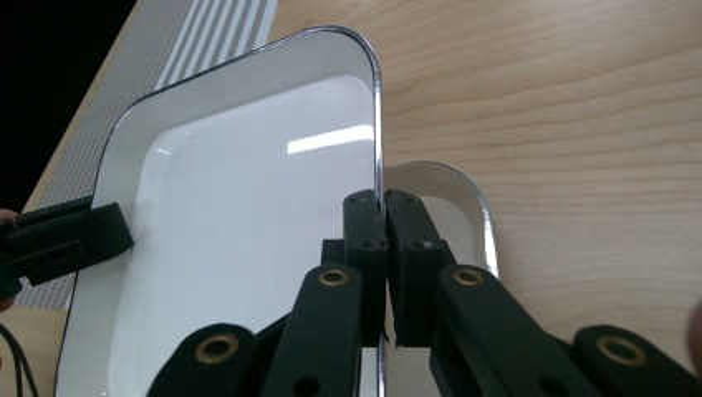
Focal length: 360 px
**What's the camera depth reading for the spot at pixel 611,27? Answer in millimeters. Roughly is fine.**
161 mm

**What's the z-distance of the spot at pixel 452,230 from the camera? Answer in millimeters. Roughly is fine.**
155 mm

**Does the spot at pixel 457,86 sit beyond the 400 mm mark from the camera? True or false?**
false

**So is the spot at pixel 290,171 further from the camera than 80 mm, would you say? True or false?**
true

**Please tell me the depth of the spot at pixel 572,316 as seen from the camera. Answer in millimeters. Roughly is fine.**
125 mm

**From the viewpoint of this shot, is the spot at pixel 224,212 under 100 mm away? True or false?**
false

